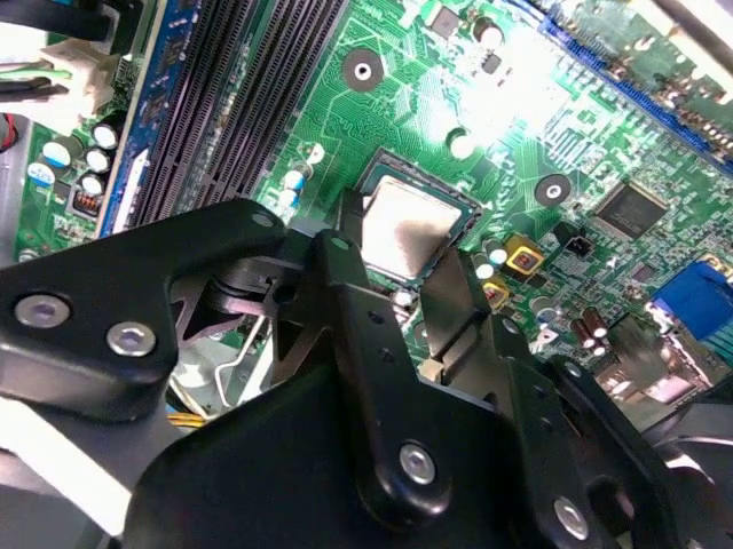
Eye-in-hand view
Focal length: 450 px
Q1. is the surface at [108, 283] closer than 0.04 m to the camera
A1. no

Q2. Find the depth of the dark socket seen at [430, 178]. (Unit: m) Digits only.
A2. 0.148

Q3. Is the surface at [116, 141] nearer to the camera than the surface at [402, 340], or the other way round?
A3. surface at [402, 340]

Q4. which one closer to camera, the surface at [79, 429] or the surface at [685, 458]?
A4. surface at [79, 429]

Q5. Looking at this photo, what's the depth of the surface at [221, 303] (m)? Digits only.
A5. 0.110

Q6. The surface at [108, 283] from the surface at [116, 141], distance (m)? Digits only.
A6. 0.077

